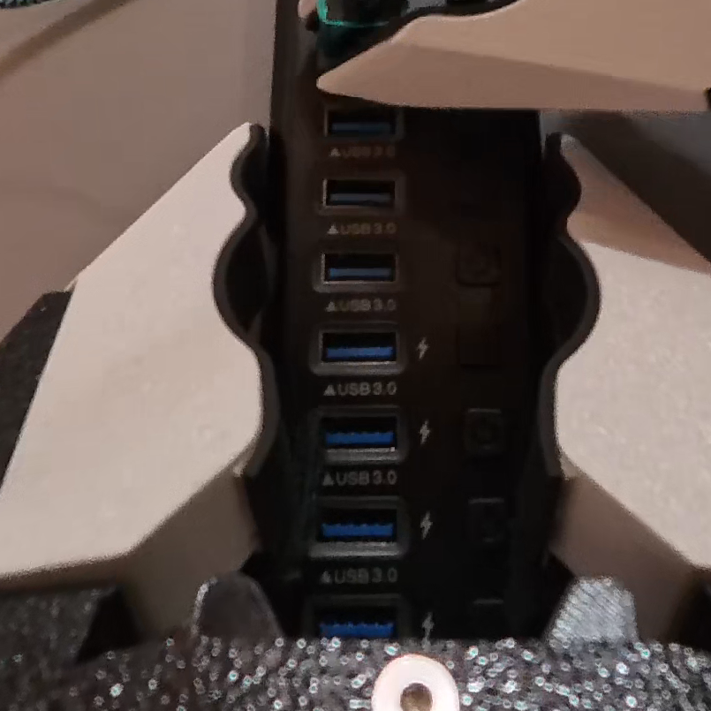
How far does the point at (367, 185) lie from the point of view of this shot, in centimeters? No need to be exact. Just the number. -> 12
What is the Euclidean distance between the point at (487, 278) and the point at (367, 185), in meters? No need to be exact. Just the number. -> 0.03
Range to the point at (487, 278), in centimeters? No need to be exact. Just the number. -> 12
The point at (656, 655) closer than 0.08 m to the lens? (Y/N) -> Y.
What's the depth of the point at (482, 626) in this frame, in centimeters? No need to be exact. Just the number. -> 12
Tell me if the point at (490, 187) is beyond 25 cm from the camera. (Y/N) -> N.
